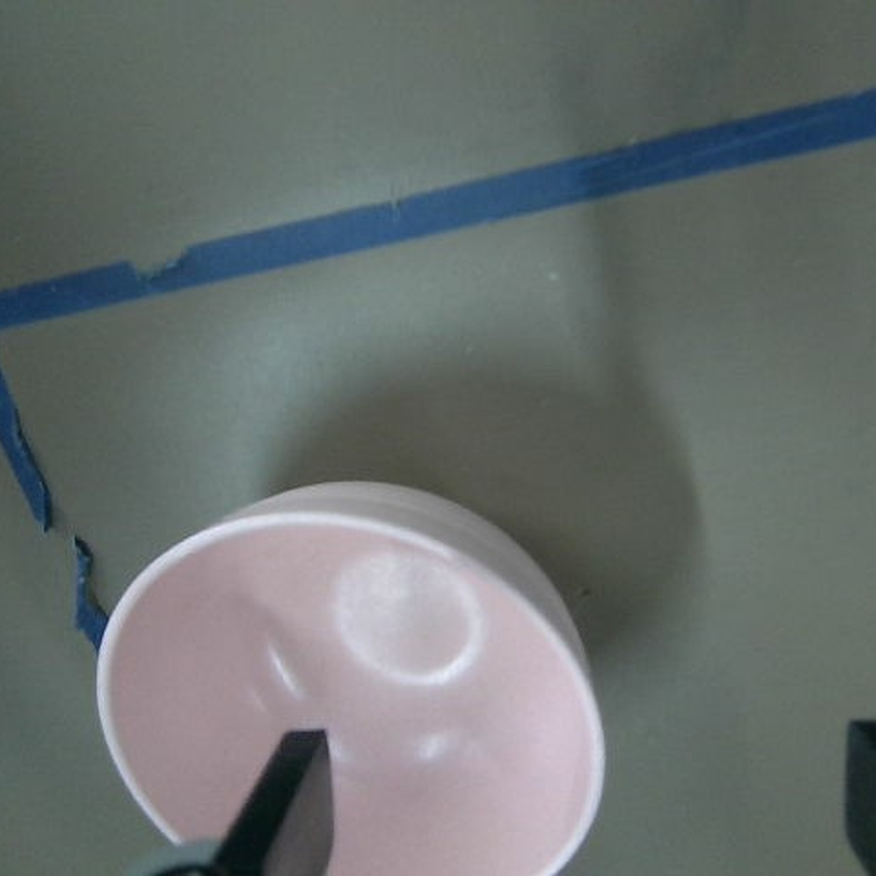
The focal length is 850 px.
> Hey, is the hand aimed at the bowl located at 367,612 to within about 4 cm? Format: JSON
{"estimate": false}
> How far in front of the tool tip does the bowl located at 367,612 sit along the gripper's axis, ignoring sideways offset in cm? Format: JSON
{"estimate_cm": 8.7}
